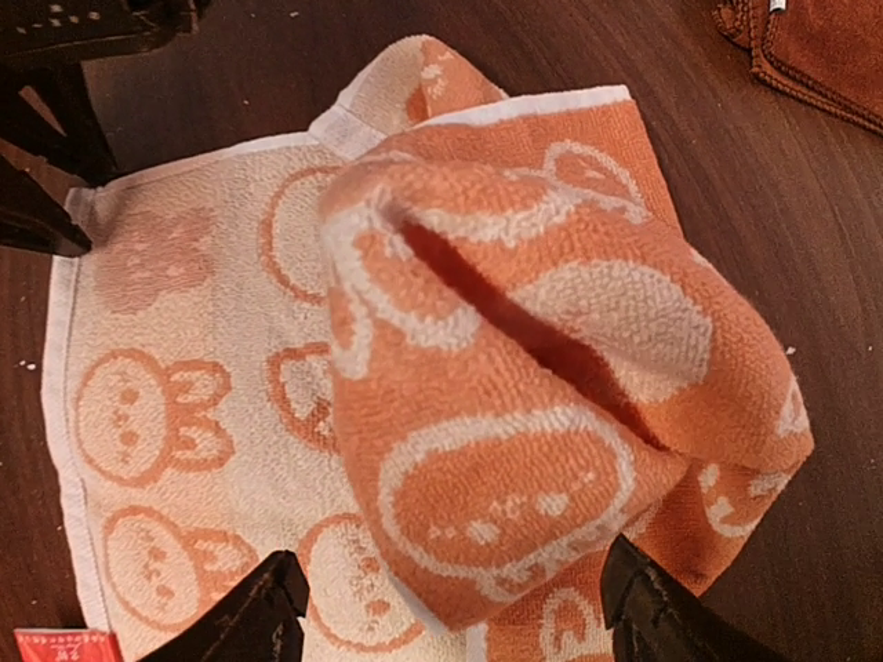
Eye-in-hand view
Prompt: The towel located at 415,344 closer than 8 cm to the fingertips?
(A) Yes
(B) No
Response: A

